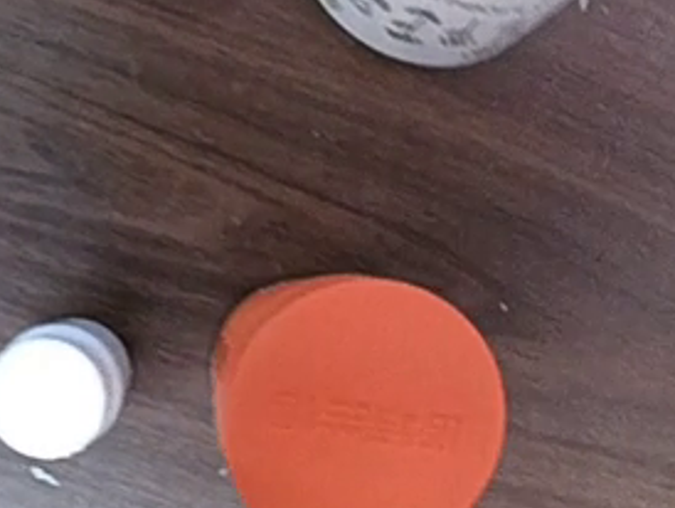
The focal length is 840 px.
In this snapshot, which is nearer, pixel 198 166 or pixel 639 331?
pixel 198 166

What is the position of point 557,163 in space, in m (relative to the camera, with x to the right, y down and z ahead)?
(0.073, -0.028, 0.269)

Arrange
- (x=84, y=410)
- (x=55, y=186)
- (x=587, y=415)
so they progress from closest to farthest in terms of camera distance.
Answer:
(x=84, y=410) < (x=55, y=186) < (x=587, y=415)

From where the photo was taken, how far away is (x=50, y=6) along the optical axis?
243 millimetres

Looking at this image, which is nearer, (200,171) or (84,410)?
(84,410)

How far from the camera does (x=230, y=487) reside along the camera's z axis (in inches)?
9.72

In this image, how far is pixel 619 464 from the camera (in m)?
0.27

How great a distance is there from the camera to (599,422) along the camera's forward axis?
0.27 metres

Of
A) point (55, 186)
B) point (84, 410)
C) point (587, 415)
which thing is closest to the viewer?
point (84, 410)

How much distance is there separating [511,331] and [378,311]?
0.416ft

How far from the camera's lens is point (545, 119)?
0.881ft

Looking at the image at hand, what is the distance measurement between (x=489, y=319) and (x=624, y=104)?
87 mm

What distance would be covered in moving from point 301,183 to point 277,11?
5.5 centimetres

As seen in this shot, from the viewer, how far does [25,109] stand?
0.24 metres

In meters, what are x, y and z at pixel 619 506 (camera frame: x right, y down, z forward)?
(0.098, 0.086, 0.269)

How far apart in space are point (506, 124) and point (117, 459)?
0.16m

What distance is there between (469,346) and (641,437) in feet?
0.50

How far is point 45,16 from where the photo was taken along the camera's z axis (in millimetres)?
242

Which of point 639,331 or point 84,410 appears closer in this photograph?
point 84,410

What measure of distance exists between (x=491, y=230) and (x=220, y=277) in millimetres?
86

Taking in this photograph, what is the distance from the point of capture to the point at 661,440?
272 mm

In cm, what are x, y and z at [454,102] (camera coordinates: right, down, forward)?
(3.8, -4.7, 26.3)

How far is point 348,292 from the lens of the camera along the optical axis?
14.6 cm
